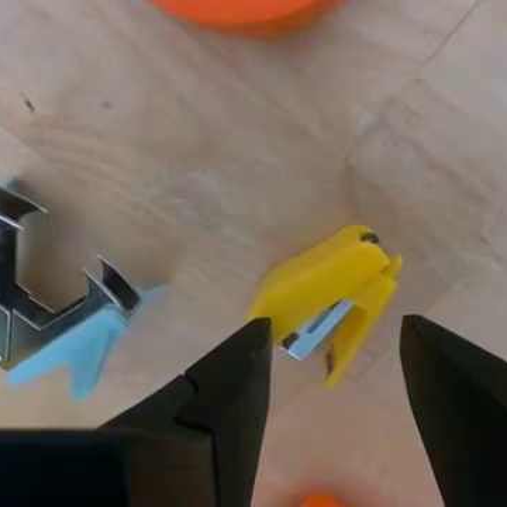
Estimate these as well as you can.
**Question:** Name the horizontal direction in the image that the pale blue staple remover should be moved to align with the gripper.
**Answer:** right

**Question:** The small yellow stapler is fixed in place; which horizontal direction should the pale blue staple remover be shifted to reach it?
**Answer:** right

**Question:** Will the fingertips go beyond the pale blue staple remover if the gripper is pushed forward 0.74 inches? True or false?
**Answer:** True.

